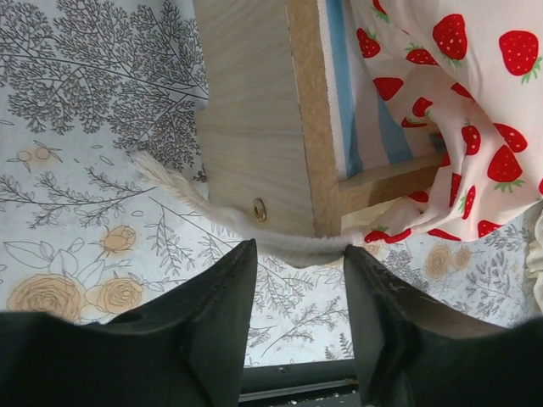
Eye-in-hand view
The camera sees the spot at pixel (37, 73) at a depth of 22 cm.
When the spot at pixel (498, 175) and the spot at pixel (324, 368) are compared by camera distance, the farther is the spot at pixel (324, 368).
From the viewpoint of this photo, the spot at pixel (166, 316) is 8 cm away.
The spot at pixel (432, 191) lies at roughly 17 cm from the camera.
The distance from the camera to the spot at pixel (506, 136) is 14 cm.
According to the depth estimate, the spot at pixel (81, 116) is 23 cm from the camera.
